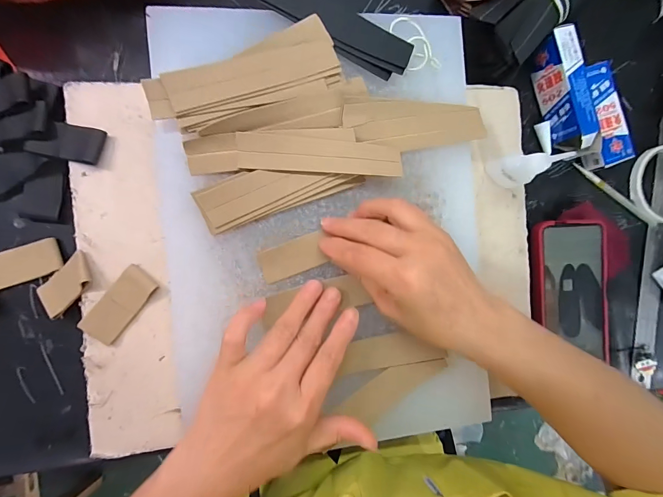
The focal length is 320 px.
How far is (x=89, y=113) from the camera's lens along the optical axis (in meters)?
0.256

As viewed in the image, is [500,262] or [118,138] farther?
[500,262]

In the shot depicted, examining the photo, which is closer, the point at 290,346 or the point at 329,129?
the point at 290,346

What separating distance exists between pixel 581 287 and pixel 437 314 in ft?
0.769

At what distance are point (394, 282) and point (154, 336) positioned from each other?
197 mm

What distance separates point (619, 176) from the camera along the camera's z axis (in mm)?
370

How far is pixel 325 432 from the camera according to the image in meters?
0.223

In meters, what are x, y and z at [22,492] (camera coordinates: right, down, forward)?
(-0.683, 0.540, 0.713)

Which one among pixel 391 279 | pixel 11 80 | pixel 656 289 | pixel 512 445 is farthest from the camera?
pixel 512 445

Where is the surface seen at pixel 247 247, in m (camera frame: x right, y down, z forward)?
(-0.066, -0.001, 0.254)

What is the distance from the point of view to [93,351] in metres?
0.252

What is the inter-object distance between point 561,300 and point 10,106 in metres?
0.516

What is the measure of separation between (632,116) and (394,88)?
1.076 ft

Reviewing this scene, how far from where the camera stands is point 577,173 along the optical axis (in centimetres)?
35.3

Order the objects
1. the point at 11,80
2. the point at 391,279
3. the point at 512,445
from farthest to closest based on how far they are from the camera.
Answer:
the point at 512,445
the point at 11,80
the point at 391,279

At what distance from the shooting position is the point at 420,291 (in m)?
0.203

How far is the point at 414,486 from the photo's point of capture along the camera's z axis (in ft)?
0.857

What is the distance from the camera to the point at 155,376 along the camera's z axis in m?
0.262

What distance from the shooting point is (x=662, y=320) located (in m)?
0.374

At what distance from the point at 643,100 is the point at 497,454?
1.235 metres

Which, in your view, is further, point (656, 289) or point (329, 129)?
point (656, 289)

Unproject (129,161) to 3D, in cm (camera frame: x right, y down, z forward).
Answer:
(-16.2, -7.0, 25.8)

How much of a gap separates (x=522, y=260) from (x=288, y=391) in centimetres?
25.4
